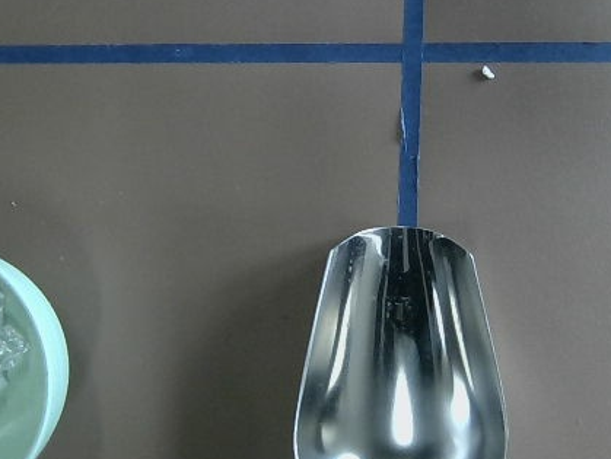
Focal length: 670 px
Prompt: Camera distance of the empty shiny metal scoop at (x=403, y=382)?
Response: 32.0 centimetres

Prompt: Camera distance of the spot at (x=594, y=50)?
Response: 32.8 centimetres

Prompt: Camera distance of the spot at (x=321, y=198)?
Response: 35.1 centimetres

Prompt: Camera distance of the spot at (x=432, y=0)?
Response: 34.1 centimetres

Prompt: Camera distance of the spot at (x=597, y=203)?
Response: 32.9 centimetres

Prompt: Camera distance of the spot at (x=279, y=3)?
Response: 35.3 centimetres

